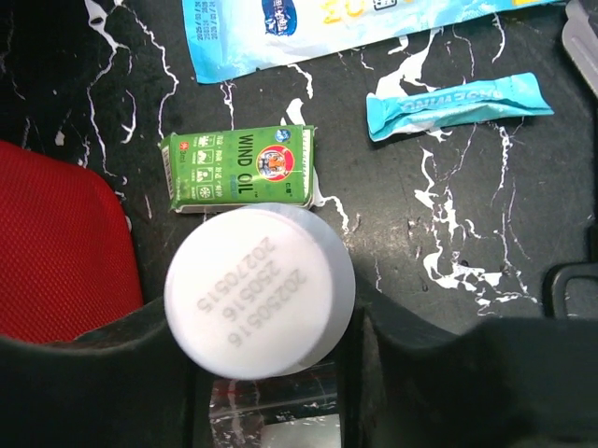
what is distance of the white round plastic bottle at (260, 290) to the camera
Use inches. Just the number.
3.0
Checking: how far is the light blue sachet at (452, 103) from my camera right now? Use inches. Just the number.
6.0
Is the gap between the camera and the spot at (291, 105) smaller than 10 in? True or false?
true
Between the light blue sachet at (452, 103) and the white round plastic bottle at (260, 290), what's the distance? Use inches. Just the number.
4.8
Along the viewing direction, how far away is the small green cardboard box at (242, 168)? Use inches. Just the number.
5.8
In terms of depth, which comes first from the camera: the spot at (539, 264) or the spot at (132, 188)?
spot at (539, 264)
